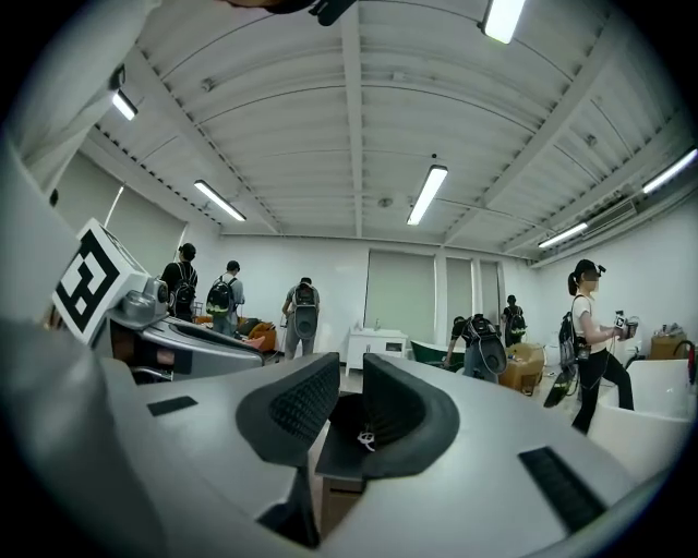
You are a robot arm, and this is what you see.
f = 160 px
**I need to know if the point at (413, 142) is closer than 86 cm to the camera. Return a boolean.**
False

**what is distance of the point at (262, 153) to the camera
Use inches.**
It's 66.4 in away.

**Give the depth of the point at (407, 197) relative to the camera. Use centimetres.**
Roughly 203.9 cm from the viewpoint.

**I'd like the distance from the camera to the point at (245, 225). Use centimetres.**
The depth is 378.4 cm.

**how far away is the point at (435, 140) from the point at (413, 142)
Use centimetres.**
I'd say 23.3 cm.

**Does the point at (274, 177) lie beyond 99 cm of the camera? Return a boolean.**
True

